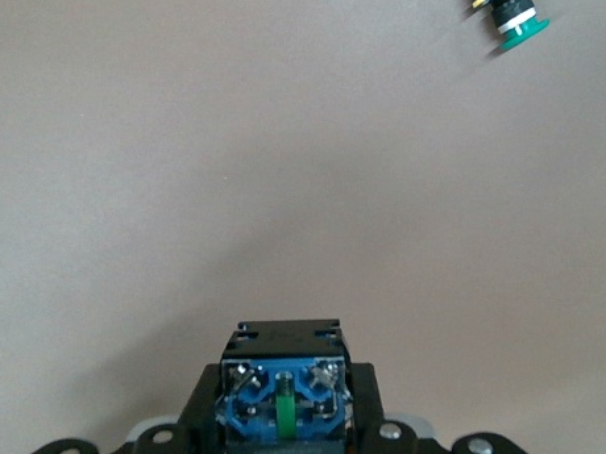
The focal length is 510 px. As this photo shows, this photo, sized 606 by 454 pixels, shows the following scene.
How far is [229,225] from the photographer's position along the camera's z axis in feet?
1.460

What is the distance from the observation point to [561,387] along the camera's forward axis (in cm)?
46.7

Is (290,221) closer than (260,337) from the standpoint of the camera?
No

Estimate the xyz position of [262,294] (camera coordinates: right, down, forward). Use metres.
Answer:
(-0.036, 0.060, 0.461)

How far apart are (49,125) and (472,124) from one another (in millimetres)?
351

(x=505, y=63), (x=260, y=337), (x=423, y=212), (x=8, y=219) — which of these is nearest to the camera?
(x=260, y=337)

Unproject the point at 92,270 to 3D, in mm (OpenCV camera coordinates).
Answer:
(-189, 39, 466)

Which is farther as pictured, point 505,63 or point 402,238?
point 402,238

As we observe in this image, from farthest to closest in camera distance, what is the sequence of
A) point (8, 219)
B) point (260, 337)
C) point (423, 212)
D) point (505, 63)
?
point (8, 219) > point (423, 212) > point (505, 63) > point (260, 337)

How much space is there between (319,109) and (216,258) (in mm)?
158

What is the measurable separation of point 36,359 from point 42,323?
0.133ft

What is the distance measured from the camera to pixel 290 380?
13.8cm

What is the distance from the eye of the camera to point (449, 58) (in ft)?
1.285

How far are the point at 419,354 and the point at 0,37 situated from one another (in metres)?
0.447

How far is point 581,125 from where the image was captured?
15.70 inches

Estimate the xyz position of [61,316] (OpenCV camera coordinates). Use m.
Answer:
(-0.223, 0.082, 0.481)

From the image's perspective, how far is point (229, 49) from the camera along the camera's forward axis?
40.2 cm

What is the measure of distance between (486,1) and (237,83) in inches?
7.85

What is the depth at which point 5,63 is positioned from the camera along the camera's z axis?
1.370ft

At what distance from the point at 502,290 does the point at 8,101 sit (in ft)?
1.479

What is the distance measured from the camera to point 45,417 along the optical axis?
20.25 inches

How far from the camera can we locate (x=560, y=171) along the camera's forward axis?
0.411 m
